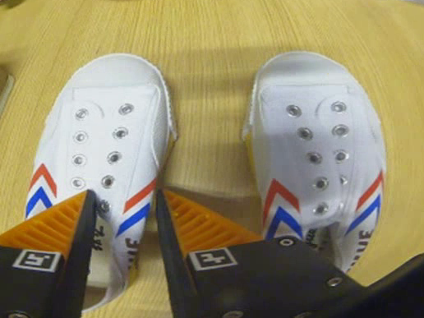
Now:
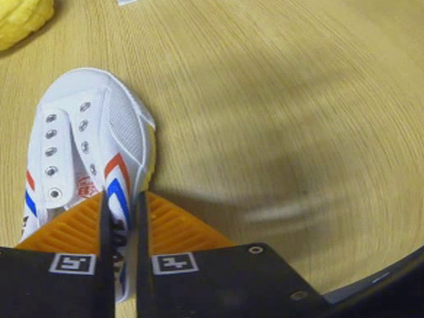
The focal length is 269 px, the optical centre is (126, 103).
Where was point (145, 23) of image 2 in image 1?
[327, 16]
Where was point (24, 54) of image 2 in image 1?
[165, 3]
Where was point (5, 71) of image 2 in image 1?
[134, 16]
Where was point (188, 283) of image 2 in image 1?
on the gripper
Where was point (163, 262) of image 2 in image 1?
on the gripper
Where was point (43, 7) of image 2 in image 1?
out of view
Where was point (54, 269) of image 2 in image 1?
on the gripper
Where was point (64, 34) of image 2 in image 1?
out of view
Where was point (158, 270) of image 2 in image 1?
on the gripper
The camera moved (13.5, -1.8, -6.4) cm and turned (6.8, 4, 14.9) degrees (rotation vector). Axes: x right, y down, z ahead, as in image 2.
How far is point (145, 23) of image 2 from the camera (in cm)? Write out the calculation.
Match in image 1: (327, 16)
Lens distortion: too large to triangulate
Depth ~ 28.8 cm
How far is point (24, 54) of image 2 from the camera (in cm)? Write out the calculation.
Match in image 1: (165, 3)
Lens distortion: too large to triangulate
Depth ~ 34.8 cm
